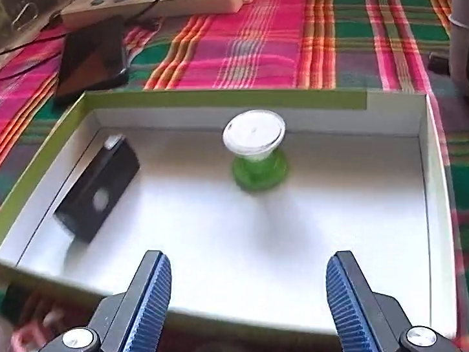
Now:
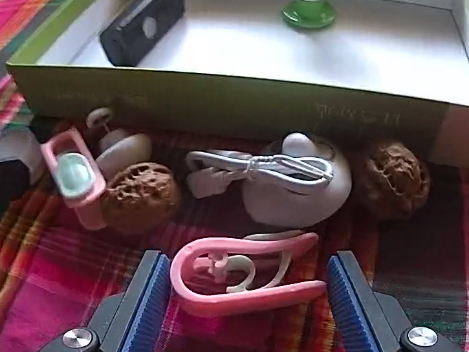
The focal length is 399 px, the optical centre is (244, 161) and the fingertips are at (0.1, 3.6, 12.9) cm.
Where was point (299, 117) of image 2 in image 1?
[222, 332]
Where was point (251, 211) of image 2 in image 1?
out of view
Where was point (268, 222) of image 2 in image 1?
out of view
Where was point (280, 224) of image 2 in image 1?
out of view
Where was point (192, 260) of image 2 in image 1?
out of view
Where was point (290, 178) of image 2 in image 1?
out of view
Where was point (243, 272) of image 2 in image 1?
out of view
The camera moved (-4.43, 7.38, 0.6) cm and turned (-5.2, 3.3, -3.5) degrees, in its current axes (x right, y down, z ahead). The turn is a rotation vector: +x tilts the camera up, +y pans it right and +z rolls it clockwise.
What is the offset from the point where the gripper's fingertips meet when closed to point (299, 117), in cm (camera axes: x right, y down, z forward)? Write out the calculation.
In image 1: (222, 332)
Lens distortion: significant, but it mostly cancels in the depth
Without the rotation = (222, 332) rotated by (5.2, -3.3, 3.5) degrees = (191, 289)
Disparity in y = 289 - 117 = 172 px
Pixels from centre = 289 - 161 = 128 px
Depth = (focal length × move down - pixels from centre × move ahead) / disparity = (399 × 7.38 - 128 × 0.6) / 172 = (2944.62 - 76.8) / 172 = 2867.82 / 172 = 16.7 cm
Right of the camera = (x - centre x) × depth / focal length = (299 - 244) × 16.7 / 399 = 2.3 cm
Down from the camera = (y - centre y) × depth / focal length = (117 - 161) × 16.7 / 399 = -1.8 cm
Offset = (right, down, depth) - fingertips = (2.3, -1.8, 16.7) - (0.1, 3.6, 12.9) = (2.2, -5.4, 3.8) cm
Between the fingers? no
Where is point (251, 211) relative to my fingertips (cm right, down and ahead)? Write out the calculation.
In image 1: out of view, so can't triangulate
Depth ≈ 13.9 cm
Right of the camera = (x - centre x) × depth / focal length = (251 - 244) × 13.9 / 399 = 0.2 cm
Down from the camera = (y - centre y) × depth / focal length = (211 - 161) × 13.9 / 399 = 1.7 cm
Offset = (right, down, depth) - fingertips = (0.2, 1.7, 13.9) - (0.1, 3.6, 12.9) = (0.1, -1.9, 1.0) cm
Between the fingers? maybe
